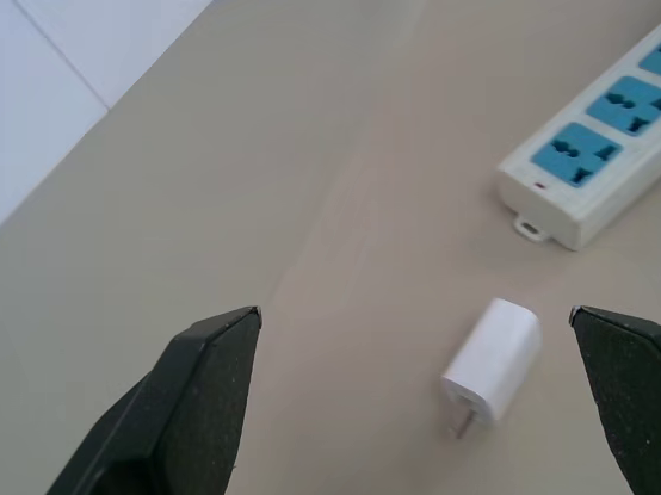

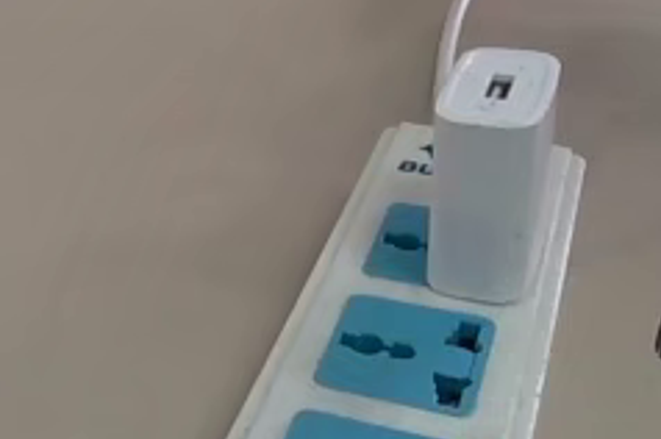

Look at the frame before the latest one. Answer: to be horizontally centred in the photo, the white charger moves left.
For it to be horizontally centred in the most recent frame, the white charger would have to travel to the left.
